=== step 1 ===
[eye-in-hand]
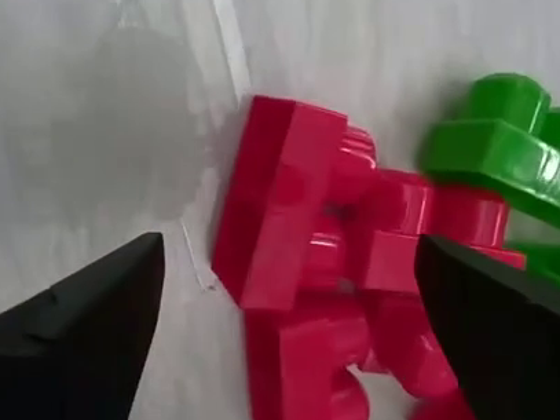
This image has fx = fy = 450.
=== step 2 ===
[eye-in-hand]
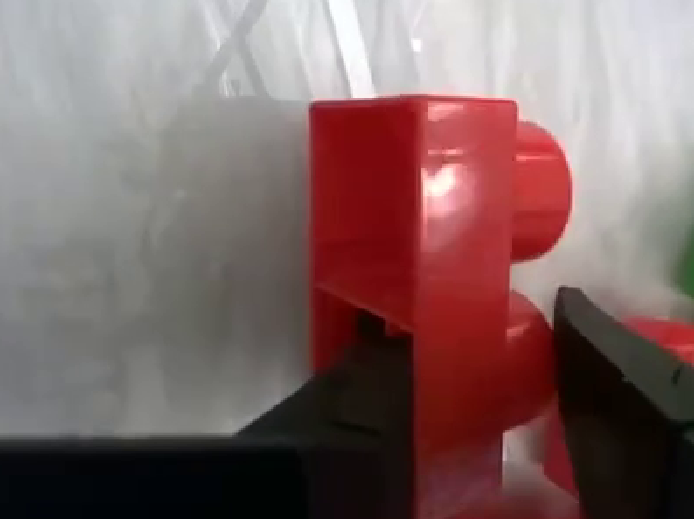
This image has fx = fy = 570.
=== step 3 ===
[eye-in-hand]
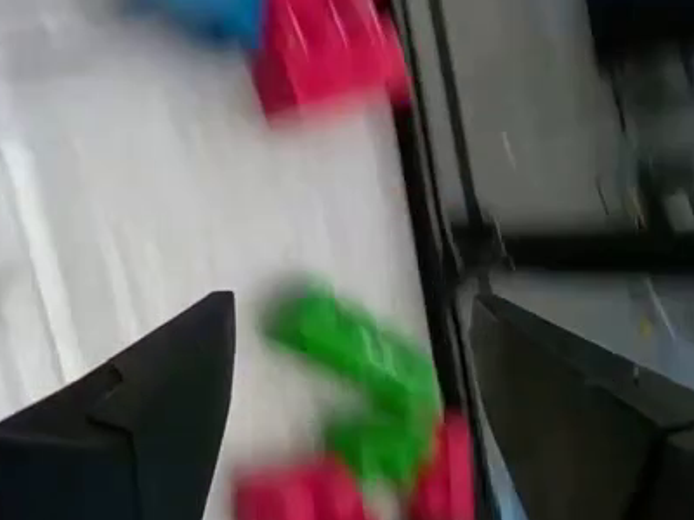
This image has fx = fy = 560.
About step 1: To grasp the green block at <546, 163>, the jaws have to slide right.
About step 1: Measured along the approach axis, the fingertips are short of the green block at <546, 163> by 5.0 cm.
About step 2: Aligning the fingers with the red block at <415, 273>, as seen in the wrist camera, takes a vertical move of 2.4 cm up.
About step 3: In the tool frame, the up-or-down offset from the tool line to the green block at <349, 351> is 12.8 cm down.
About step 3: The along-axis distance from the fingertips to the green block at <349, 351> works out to 18.0 cm.
